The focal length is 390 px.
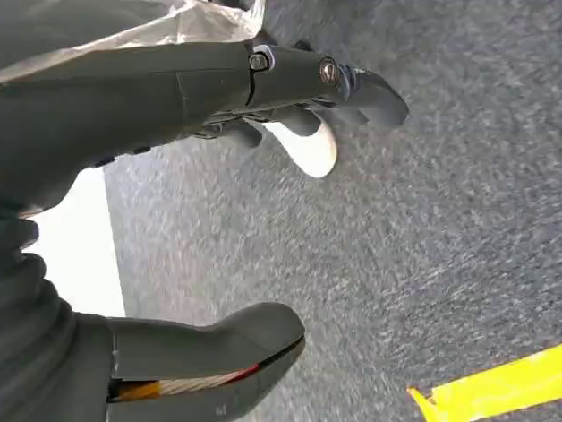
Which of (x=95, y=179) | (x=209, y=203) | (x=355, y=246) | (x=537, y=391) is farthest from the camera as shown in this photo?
(x=95, y=179)

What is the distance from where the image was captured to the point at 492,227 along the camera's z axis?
587mm

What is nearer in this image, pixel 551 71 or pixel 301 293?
pixel 551 71

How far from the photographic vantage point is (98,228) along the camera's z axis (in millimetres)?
1630

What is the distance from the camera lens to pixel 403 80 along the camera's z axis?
0.719 meters

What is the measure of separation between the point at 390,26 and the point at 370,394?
0.704m

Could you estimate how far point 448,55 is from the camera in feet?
2.155

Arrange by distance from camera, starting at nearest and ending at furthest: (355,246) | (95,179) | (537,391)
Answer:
(537,391) < (355,246) < (95,179)

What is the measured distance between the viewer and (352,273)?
77.0 cm

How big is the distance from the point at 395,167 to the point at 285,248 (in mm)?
326

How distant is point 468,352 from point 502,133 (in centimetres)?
34.7

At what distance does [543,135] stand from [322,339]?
0.547m

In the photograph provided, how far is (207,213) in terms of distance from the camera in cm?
115.5

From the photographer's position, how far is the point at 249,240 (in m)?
1.007

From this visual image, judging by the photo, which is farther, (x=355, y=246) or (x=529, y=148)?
(x=355, y=246)

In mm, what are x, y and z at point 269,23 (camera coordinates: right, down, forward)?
(-27, -479, 996)

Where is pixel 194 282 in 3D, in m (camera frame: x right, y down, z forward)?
(-0.255, 0.213, 1.167)

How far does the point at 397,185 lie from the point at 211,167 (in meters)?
0.621

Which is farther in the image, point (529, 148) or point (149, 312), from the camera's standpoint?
point (149, 312)

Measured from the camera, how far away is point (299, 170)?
2.957ft

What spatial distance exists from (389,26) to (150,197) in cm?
100.1

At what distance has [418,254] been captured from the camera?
673 mm

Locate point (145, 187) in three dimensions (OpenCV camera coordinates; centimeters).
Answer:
(-49.7, -8.6, 145.2)
